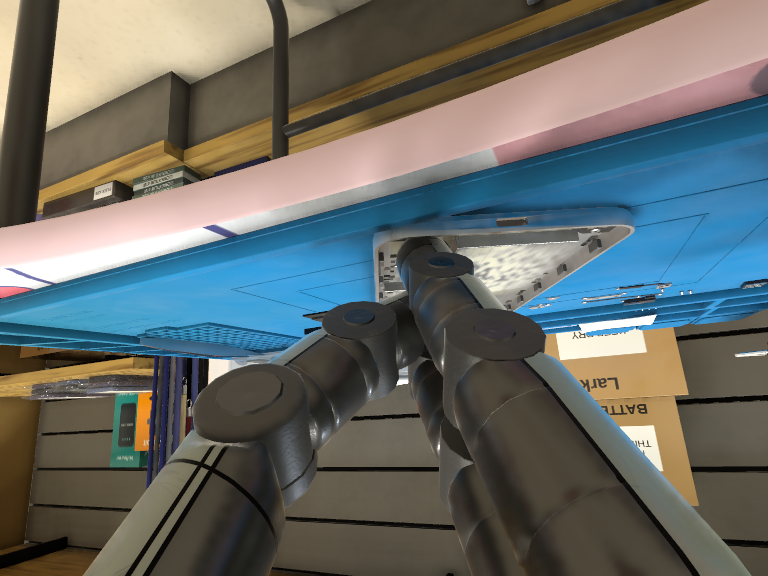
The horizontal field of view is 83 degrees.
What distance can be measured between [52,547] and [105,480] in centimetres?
21.4

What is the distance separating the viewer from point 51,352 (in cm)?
111.7

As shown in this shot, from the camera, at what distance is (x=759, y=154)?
10.1 cm

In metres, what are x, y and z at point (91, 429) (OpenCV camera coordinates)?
(-0.841, 0.407, 1.254)

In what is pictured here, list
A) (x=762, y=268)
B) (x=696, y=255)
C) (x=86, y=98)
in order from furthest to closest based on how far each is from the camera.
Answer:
(x=86, y=98) > (x=762, y=268) > (x=696, y=255)

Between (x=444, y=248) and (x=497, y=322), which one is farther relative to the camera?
(x=444, y=248)

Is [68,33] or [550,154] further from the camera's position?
[68,33]

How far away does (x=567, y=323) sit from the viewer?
1.064ft

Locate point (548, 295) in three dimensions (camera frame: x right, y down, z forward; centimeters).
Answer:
(9.1, 0.4, 24.0)

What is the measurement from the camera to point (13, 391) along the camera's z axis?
1096 millimetres

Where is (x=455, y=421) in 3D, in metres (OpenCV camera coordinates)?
(0.013, 0.024, 0.080)

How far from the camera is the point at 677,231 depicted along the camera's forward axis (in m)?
0.150

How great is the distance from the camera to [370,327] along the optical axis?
0.102 m

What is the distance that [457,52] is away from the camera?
48.7 centimetres

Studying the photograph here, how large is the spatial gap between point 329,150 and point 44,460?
166.2 cm

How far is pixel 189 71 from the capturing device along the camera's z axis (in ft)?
2.168

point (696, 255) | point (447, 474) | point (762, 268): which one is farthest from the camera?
point (762, 268)

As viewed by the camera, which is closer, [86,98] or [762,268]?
[762,268]

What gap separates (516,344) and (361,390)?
36 millimetres

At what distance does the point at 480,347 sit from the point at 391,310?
3.9cm

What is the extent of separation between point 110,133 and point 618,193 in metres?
0.790

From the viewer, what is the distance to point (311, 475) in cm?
8.5

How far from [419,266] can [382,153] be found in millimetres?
29
